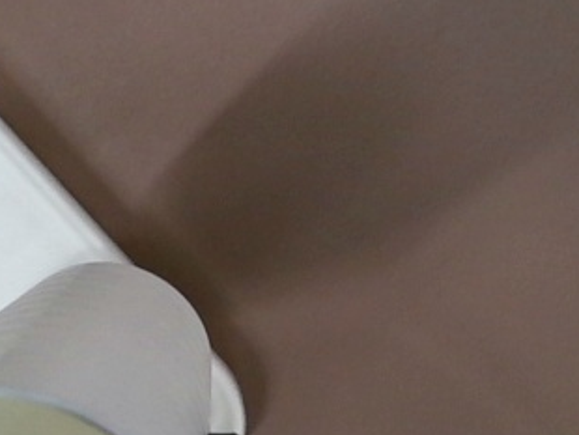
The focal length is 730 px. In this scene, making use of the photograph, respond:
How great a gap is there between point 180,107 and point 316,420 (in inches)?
4.95

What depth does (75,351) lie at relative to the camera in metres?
0.136

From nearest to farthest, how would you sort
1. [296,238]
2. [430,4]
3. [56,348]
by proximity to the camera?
[56,348] → [430,4] → [296,238]

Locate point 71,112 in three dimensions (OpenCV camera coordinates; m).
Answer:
(-0.072, -0.034, 0.233)

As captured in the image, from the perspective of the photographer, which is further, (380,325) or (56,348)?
(380,325)

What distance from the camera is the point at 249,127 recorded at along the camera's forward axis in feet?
0.769

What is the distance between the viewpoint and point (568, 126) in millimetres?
234

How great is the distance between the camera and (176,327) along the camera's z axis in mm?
180

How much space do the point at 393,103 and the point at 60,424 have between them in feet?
0.456

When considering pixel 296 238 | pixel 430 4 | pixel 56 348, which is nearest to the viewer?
pixel 56 348

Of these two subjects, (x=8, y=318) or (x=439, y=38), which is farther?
(x=439, y=38)

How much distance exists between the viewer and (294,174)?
0.239 meters

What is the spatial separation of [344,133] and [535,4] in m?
0.069

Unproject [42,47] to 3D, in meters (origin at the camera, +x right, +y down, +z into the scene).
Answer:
(-0.079, -0.054, 0.226)

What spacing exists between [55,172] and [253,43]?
7.9 cm

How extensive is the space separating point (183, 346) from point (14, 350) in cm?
4.9

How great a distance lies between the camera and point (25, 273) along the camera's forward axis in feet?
0.810

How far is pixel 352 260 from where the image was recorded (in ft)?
0.817

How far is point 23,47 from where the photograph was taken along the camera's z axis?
226mm

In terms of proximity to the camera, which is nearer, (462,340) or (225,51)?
(225,51)

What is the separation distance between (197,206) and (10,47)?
0.260ft

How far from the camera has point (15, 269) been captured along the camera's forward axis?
24.6 centimetres

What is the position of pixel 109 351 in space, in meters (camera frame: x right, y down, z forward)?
(-0.036, 0.027, 0.142)
